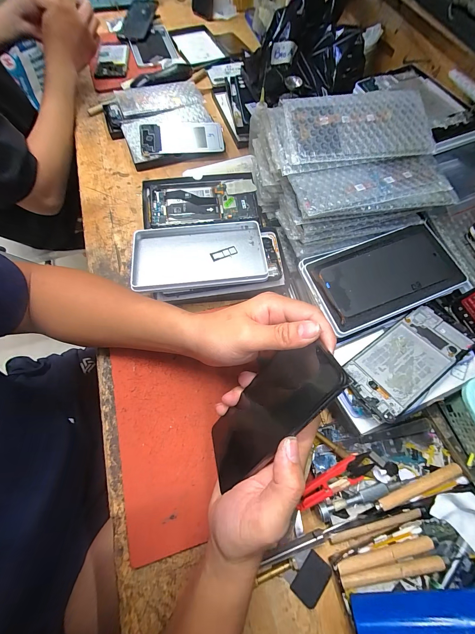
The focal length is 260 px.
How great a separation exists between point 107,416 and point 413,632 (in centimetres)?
34.7

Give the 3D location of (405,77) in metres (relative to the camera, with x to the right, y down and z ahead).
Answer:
(0.245, -0.350, 0.386)

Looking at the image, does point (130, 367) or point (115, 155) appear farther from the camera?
point (115, 155)

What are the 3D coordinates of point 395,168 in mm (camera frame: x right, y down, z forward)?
(190, -180, 319)

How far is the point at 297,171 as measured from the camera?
0.319m

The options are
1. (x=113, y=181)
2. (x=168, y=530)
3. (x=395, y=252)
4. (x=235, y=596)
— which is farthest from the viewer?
(x=113, y=181)

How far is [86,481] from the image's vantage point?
415mm

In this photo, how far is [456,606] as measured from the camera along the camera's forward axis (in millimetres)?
221

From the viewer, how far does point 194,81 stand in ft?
1.951

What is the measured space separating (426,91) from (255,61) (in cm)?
29.0

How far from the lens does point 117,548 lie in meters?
0.270

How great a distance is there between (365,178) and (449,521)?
1.265ft

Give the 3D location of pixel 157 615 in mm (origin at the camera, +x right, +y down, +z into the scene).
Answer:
(-75, 282, 250)

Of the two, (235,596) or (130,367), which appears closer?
(235,596)

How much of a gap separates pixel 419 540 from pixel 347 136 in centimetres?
44.6

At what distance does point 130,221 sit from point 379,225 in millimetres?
377

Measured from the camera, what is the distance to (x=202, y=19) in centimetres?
74.0

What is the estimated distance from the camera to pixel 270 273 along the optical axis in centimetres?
37.7

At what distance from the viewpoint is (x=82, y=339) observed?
0.317 meters

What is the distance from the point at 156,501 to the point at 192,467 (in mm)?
48

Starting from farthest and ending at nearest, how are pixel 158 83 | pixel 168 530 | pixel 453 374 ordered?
pixel 158 83 → pixel 453 374 → pixel 168 530

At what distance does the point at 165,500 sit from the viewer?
0.930ft

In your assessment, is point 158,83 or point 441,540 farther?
point 158,83
